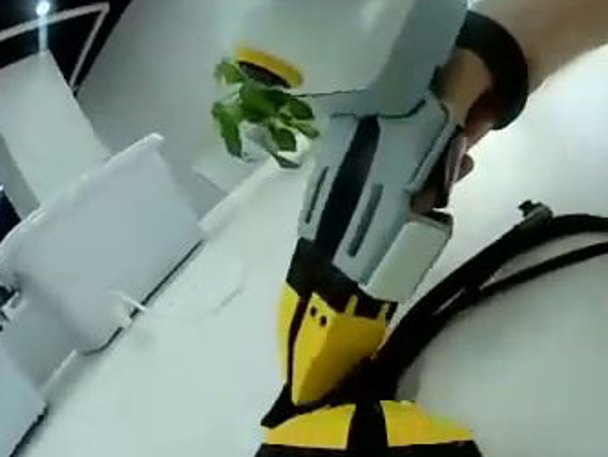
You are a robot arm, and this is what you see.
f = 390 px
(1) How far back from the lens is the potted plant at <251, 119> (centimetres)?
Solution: 86.1 cm
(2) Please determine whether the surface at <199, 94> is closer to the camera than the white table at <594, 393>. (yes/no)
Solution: no
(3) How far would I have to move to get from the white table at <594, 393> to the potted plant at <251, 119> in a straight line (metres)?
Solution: 0.859 m
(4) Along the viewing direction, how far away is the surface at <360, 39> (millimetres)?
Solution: 104 mm
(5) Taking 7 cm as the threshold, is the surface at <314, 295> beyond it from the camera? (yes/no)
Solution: yes
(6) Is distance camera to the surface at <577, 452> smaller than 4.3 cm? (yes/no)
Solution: no
